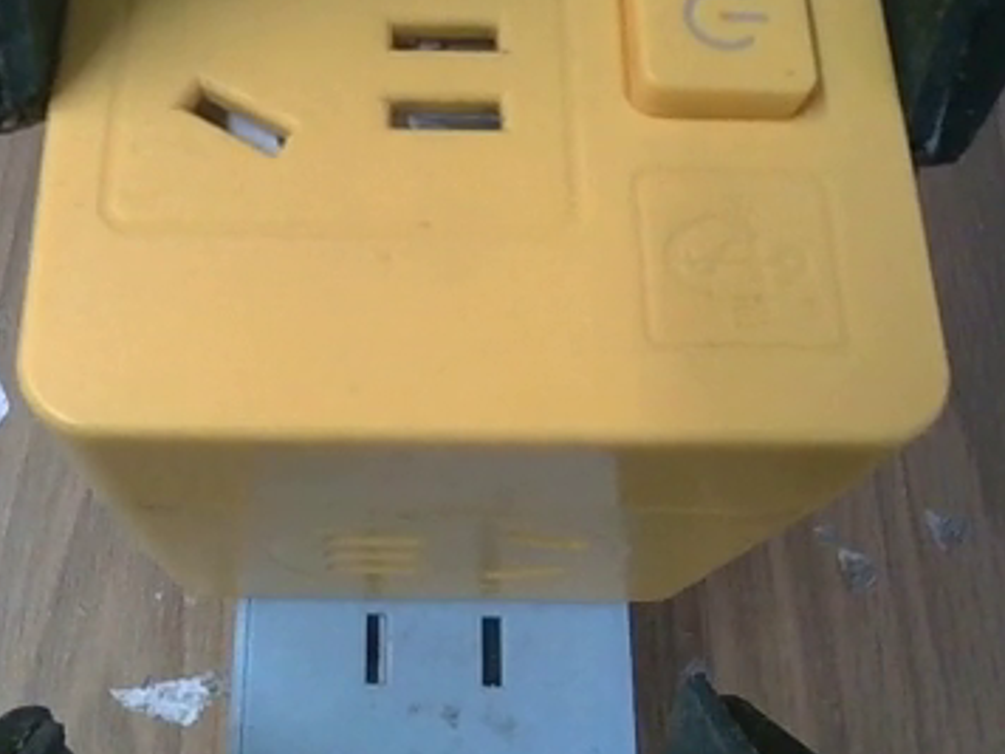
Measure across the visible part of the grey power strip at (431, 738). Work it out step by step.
Real size ≈ 4.2 cm
Opposite edges: (233, 736), (634, 741)
Size in pixels = √((634 − 233)² + (741 − 736)²) = 401 px
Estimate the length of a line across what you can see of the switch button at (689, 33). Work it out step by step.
Real size ≈ 1.3 cm
Opposite edges: (625, 33), (808, 33)
Size in pixels = 808 − 625 = 183 px
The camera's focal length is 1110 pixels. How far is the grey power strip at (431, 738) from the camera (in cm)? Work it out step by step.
Depth = focal length × real size ÷ size in pixels = 1110 × 4.2 ÷ 401 = 11.6 cm
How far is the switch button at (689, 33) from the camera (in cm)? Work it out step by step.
Depth = focal length × real size ÷ size in pixels = 1110 × 1.3 ÷ 183 = 7.9 cm
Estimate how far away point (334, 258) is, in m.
0.072
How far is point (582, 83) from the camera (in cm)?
7.6
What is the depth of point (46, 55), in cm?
7.5
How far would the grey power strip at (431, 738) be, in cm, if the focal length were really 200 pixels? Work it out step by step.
Depth = focal length × real size ÷ size in pixels = 200 × 4.2 ÷ 401 = 2.1 cm
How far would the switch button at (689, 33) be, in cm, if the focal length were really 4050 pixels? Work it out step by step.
Depth = focal length × real size ÷ size in pixels = 4050 × 1.3 ÷ 183 = 28.8 cm
